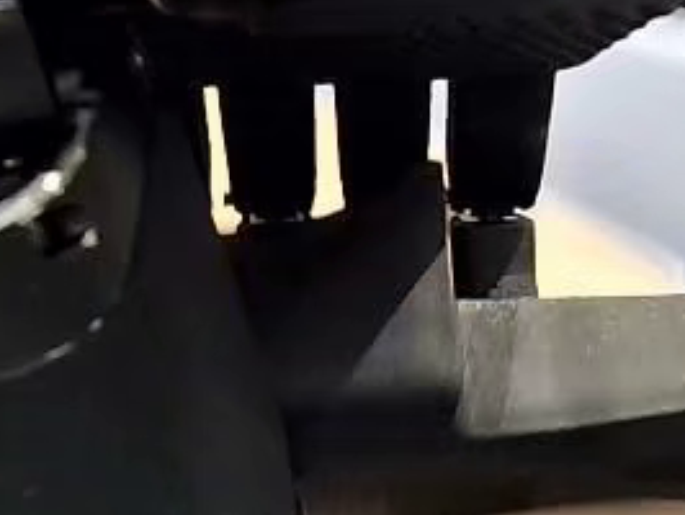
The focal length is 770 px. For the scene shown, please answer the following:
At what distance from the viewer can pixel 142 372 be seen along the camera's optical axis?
0.200 ft

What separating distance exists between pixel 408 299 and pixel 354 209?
0.01 metres

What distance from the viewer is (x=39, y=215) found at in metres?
0.05

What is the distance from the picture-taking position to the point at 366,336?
7.5 centimetres

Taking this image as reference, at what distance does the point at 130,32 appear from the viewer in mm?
62

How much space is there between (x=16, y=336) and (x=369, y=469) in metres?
0.04

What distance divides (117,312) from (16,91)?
1.8 centimetres

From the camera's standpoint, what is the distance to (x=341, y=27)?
6.4cm

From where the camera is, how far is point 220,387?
67 millimetres

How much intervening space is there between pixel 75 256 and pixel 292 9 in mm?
25

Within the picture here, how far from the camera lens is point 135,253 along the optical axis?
60 millimetres

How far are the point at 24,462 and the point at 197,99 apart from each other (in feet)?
0.12

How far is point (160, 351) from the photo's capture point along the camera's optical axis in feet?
0.20

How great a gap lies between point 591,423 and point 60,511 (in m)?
0.05

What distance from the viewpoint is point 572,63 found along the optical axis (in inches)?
3.32

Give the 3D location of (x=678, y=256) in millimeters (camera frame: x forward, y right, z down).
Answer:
(317, 134, -1)

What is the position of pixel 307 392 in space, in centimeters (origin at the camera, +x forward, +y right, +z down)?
(7.3, -0.3, 1.3)

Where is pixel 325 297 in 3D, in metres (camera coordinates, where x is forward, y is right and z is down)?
(0.077, -0.002, 0.004)
